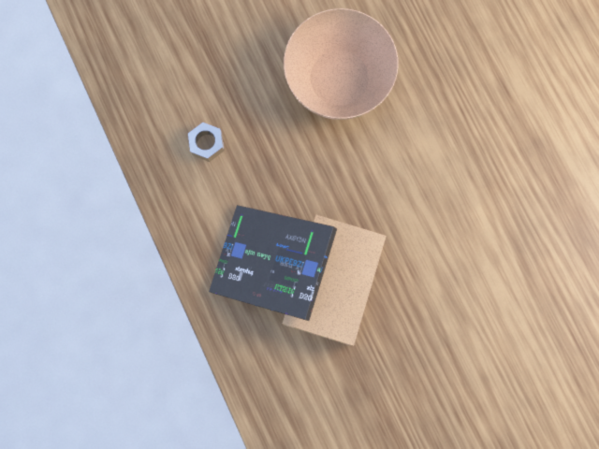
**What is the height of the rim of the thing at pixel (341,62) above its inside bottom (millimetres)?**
roughly 52 mm

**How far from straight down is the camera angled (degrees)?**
roughly 9°

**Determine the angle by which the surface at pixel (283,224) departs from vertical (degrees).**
roughly 63°

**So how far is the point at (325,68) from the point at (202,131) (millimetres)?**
roughly 168 mm

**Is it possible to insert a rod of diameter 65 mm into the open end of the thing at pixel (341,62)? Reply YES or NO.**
YES

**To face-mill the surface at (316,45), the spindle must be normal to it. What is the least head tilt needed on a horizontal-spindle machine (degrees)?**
roughly 42°

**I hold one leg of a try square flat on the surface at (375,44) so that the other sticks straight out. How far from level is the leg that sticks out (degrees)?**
roughly 34°

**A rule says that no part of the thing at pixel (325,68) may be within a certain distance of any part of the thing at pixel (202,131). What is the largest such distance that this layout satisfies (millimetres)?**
roughly 97 mm

